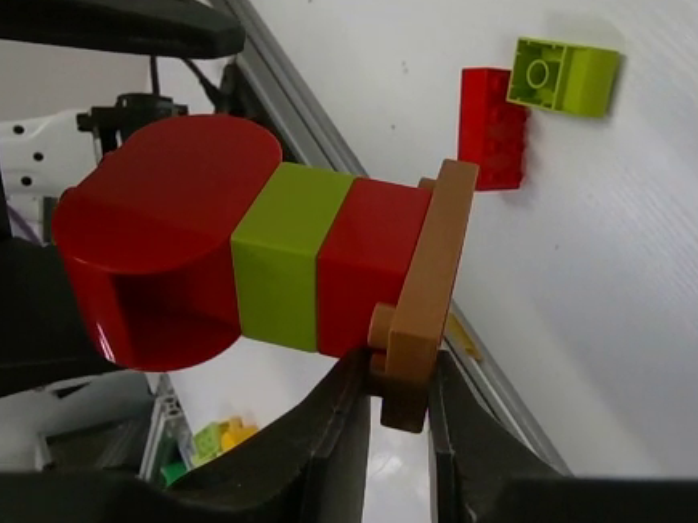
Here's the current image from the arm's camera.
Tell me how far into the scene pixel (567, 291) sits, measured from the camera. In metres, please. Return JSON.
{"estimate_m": 0.325}

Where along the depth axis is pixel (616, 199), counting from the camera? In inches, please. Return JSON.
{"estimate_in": 11.6}

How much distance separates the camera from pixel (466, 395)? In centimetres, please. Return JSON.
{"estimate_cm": 10.7}

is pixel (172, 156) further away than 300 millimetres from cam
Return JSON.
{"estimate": false}

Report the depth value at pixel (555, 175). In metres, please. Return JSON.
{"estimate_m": 0.323}

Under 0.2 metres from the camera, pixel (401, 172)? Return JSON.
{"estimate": false}

